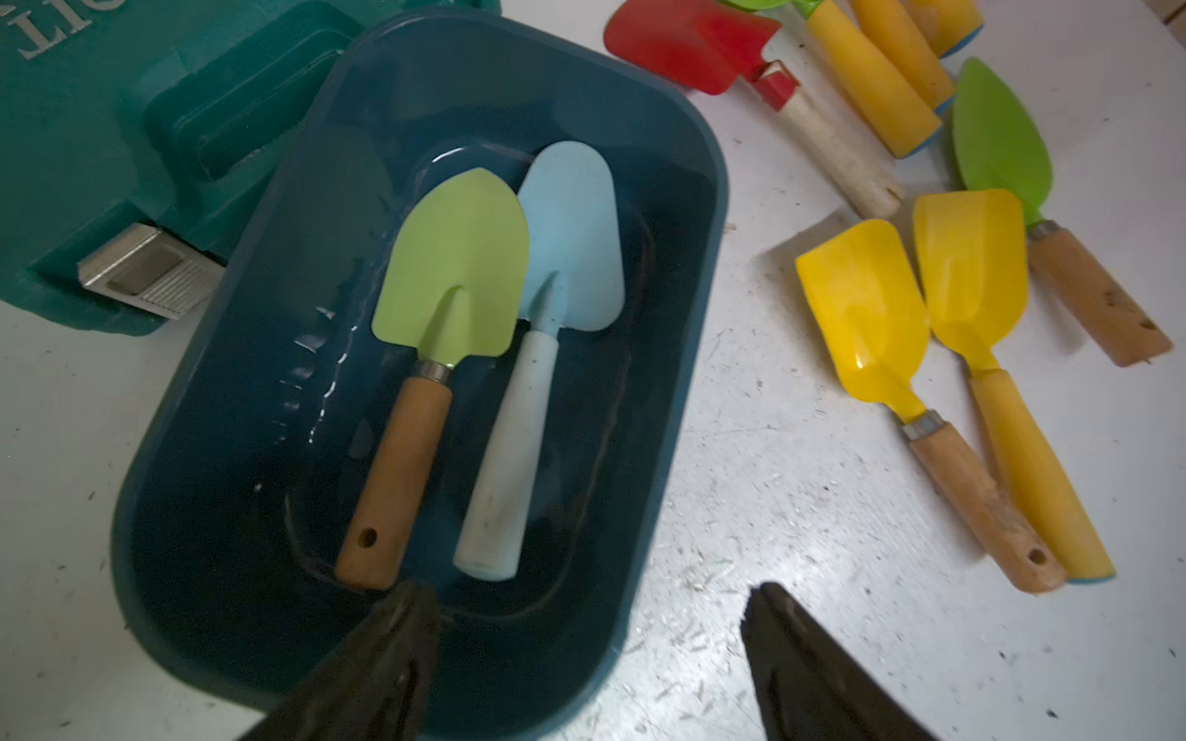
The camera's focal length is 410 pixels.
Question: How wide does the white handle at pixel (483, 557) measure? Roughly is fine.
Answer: approximately 2 cm

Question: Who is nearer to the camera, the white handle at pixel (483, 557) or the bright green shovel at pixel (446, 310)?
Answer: the white handle

